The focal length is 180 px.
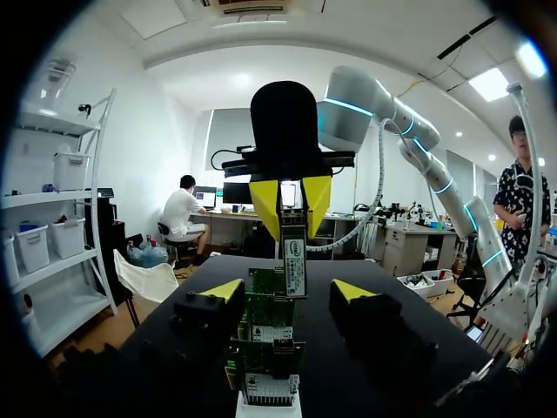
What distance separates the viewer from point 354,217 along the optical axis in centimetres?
258.7

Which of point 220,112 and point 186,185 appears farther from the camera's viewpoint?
point 220,112

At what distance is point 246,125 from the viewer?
2.948 m

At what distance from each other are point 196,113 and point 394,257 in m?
4.049

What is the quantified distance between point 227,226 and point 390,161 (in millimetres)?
3100

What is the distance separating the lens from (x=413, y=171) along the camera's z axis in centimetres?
281.1

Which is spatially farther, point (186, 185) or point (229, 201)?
point (229, 201)

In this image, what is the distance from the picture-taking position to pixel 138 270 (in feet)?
2.872

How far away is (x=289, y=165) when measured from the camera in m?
0.192

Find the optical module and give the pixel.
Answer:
[294, 258]

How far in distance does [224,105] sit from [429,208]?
412.4cm

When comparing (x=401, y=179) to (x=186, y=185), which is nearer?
(x=186, y=185)

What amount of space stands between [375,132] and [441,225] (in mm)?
2035

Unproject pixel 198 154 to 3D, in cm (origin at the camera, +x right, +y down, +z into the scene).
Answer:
(-164.4, -109.1, 301.4)

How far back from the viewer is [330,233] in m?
2.811

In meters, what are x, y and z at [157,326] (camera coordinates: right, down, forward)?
(-0.254, 0.222, 0.240)

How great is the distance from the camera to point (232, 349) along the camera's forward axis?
0.110 meters

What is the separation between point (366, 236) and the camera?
2.526 meters
